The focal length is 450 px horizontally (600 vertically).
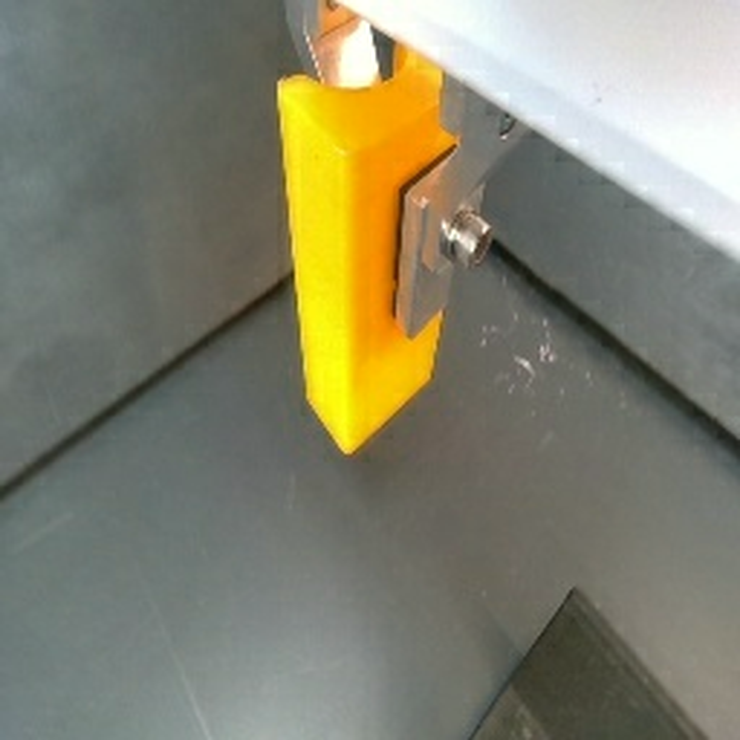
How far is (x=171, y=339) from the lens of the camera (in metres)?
0.260

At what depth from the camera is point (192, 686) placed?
0.624 ft

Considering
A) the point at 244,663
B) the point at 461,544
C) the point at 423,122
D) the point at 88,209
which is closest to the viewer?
the point at 423,122

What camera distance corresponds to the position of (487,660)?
190 mm

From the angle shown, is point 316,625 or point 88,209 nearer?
point 316,625

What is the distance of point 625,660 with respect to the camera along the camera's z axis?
0.507 ft

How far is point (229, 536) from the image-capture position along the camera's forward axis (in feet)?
0.721

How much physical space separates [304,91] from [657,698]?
179 mm

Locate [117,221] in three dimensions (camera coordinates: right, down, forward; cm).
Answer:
(-13.3, -6.2, 24.5)

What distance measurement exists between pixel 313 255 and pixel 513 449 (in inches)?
5.83

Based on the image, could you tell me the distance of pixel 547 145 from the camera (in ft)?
0.909

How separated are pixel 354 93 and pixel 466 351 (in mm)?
171

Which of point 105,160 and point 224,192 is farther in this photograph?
point 224,192

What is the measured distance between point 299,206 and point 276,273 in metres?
0.162

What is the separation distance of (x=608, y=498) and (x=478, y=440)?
65mm

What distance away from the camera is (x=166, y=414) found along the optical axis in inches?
9.97

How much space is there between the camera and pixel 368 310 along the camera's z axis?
0.457ft

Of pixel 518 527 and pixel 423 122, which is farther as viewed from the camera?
pixel 518 527

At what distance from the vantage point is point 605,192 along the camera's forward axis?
0.845 ft

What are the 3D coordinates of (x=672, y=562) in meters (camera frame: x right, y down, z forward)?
(0.143, 0.065, 0.206)

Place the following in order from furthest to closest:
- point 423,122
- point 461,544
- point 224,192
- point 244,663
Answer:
point 224,192 > point 461,544 > point 244,663 > point 423,122

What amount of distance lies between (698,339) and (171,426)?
28.1 cm

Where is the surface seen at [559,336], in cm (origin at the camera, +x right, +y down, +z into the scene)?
(11.8, -1.6, 26.8)
